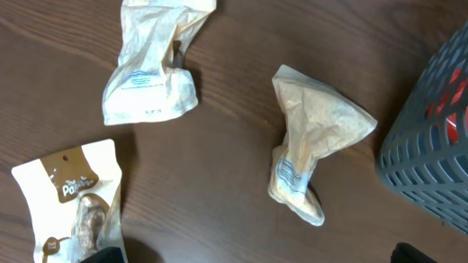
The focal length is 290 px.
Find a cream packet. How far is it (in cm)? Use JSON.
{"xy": [329, 123], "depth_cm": 38.4}
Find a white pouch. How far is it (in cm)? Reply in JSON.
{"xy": [149, 95], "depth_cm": 37.2}
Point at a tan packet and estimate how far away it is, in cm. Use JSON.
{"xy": [69, 181], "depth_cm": 38.1}
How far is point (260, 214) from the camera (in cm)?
39.6
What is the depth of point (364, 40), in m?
0.445
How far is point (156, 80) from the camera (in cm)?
36.3
